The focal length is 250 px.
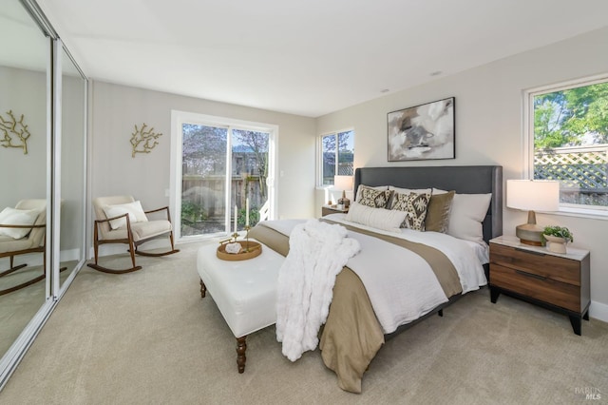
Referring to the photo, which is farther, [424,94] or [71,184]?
[424,94]

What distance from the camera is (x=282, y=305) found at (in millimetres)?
1671

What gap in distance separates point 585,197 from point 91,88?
235 inches

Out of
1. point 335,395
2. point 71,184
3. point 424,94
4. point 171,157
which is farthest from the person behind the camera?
point 171,157

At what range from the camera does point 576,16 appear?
2053 millimetres

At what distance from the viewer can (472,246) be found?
8.07ft

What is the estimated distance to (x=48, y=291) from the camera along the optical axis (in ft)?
7.47

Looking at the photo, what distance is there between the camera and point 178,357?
5.49 feet

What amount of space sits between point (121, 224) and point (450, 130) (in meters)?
4.40

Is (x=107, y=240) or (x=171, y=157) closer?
(x=107, y=240)

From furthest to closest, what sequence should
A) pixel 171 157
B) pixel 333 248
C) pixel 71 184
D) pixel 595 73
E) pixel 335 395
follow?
pixel 171 157
pixel 71 184
pixel 595 73
pixel 333 248
pixel 335 395

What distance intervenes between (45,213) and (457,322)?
3590 mm

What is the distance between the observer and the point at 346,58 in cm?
284

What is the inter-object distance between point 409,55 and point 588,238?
243cm

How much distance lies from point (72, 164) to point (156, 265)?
1538 mm

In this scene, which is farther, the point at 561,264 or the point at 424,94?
the point at 424,94

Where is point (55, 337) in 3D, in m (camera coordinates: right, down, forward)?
(-1.84, 1.00, 1.87)

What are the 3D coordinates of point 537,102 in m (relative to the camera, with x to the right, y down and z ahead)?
(2.44, -1.05, 2.64)

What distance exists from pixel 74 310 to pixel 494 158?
4485 millimetres

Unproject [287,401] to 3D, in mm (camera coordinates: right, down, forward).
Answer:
(-89, 1064, 1350)

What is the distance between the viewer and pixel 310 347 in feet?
5.32

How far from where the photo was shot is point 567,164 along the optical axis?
2475 millimetres

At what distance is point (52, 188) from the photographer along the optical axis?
2.28 metres
